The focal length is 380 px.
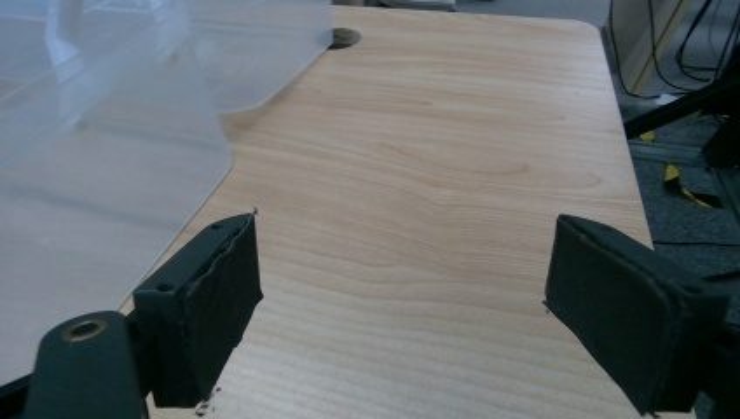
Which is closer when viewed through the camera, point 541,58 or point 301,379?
point 301,379

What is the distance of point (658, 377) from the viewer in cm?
6.6

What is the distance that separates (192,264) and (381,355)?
0.12 m

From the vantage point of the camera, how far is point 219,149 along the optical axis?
24.1 cm

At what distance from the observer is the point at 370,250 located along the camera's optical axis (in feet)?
0.67

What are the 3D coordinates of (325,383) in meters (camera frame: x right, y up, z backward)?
(-0.019, -0.074, -0.160)

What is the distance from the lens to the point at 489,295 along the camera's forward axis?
18.4cm

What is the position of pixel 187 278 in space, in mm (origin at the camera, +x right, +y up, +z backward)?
(-32, -12, -67)

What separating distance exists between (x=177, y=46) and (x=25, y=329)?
14.4cm

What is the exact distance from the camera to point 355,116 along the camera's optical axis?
0.29 meters

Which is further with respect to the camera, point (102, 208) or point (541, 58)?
point (541, 58)

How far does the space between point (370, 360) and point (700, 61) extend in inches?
65.65

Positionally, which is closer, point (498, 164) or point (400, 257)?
point (400, 257)

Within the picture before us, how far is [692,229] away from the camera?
0.96m

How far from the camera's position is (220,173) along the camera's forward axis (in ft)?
0.81

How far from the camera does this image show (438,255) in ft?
0.66

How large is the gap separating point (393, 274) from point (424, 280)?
0.02m

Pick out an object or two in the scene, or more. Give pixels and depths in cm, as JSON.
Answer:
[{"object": "box", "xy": [95, 149], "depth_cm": 16.4}]
